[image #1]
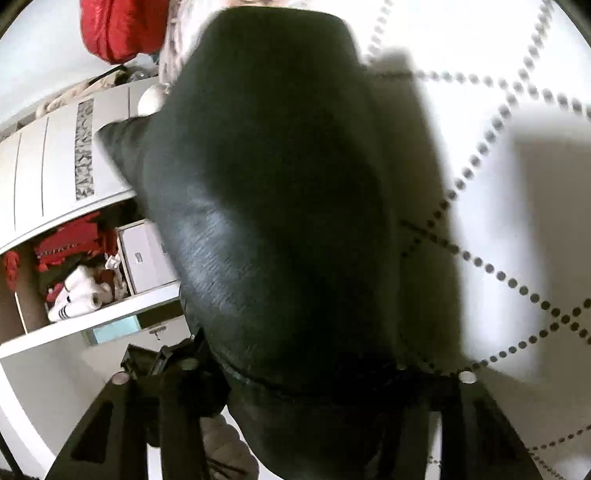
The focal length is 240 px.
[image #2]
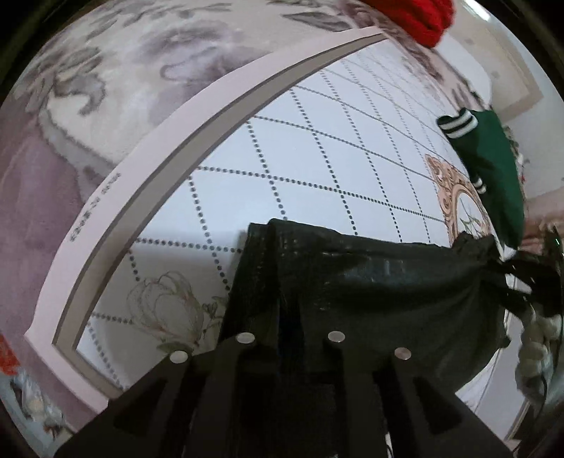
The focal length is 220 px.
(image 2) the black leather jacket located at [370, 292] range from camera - 0.16 m
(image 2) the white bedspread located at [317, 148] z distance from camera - 0.19 m
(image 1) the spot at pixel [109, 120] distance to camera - 1.27 m
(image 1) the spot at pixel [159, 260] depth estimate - 1.53 m
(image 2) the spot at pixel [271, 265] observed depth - 0.14 m
